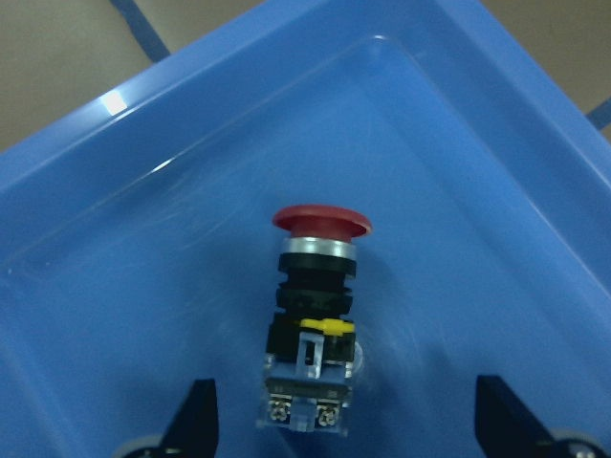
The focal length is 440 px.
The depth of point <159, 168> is 19.2 cm.
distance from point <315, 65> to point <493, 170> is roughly 9.3 cm
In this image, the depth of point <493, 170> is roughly 19.8 cm.
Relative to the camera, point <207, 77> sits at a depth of 18.1 cm.
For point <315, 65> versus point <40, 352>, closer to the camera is point <40, 352>.
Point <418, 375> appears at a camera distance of 17.7 cm.
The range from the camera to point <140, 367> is 17.5 cm.
